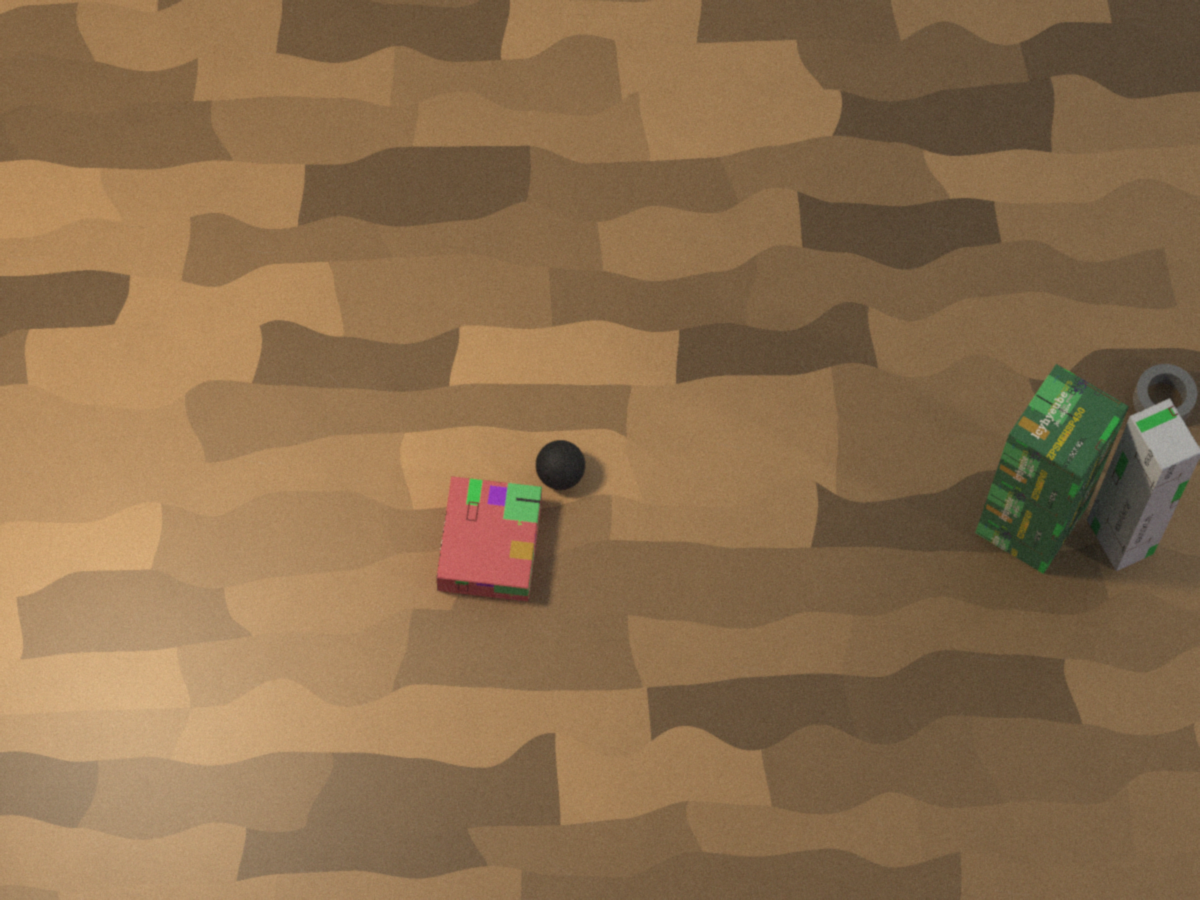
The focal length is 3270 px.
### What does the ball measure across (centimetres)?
about 4 cm

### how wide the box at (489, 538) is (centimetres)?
about 7 cm

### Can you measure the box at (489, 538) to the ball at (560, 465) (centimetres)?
about 8 cm

